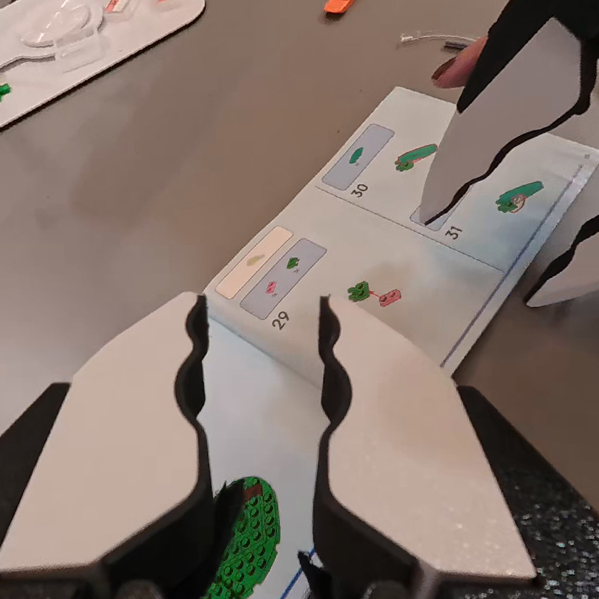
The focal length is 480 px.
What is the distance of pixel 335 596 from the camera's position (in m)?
0.175

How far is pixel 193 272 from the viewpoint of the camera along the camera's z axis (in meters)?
0.264

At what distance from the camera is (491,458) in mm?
80

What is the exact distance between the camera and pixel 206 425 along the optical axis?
0.706ft

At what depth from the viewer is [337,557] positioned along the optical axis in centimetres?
7.2

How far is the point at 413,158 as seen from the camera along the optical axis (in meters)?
0.291

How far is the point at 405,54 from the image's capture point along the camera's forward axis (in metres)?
0.342

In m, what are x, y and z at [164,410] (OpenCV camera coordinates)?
(-0.025, 0.021, 0.084)

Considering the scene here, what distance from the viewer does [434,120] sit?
30.5 cm

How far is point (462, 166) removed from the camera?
206mm
